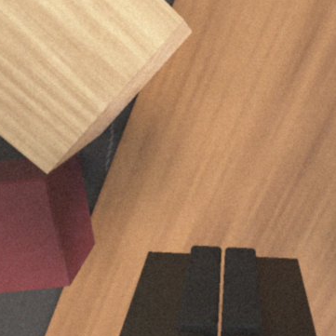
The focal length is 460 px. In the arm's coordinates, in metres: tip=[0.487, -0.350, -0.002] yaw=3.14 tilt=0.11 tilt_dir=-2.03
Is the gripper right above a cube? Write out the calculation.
Cube: pixel (13, 226)
Spot straight below the gripper: (217, 229)
Offset right in the picture ~ -0.049 m
Offset up in the picture ~ 0.009 m
Picture right, in the arm's axes = (cos(yaw), sin(yaw)) = (cos(3.14), sin(3.14)) = (-1.000, 0.002)
Picture up, in the arm's axes = (-sin(yaw), cos(yaw)) = (-0.002, -1.000)
Move = offset right * picture right + offset up * picture up = -0.049 * (-1.000, 0.002) + 0.009 * (-0.002, -1.000) = (0.049, -0.009) m
Goal = tip + move = (0.487, -0.350) + (0.049, -0.009) = (0.536, -0.359) m
Length of the move = sqrt(0.049**2 + (-0.009)**2) = 0.050 m
Lined up (within 0.02 m)? 0.050 >= 0.02, so no
